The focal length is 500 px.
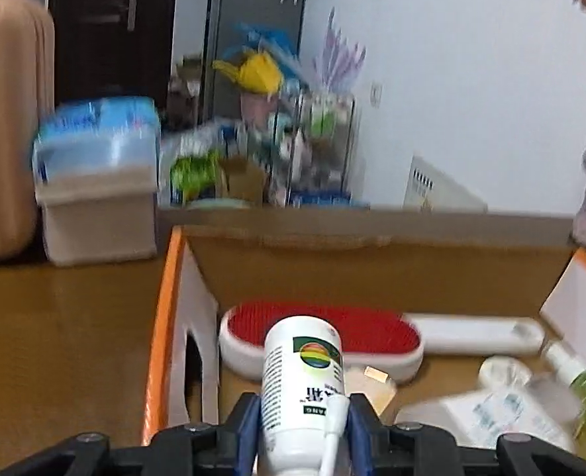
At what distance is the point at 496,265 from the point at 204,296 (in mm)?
224

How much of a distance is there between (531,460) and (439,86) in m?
1.473

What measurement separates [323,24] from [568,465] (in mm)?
2615

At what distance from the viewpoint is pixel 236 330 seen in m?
0.296

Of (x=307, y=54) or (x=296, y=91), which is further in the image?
(x=307, y=54)

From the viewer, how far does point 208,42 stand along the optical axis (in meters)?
2.744

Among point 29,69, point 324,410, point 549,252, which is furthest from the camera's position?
point 549,252

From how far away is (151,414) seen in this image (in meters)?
0.170

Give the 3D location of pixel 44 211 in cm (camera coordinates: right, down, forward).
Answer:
(-20.6, -2.5, 37.4)

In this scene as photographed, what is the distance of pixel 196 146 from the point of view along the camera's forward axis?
8.471 ft

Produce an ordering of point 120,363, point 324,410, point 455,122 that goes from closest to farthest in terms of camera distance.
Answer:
point 324,410 → point 120,363 → point 455,122

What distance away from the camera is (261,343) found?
28.7 centimetres

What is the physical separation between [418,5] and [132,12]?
3388mm

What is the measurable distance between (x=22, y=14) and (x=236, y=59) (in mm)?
2455

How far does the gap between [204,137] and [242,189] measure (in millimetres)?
537

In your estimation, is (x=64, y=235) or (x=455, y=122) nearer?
(x=64, y=235)

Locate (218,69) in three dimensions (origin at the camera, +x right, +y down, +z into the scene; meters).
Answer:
(-0.430, -0.976, 2.717)

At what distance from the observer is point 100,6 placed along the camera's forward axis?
12.831 feet

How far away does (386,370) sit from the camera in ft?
0.945

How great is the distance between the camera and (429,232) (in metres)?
0.546

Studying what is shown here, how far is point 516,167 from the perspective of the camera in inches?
42.69

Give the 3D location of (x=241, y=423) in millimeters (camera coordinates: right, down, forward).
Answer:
(-13, 46, 116)

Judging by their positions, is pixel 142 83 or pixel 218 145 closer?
pixel 218 145
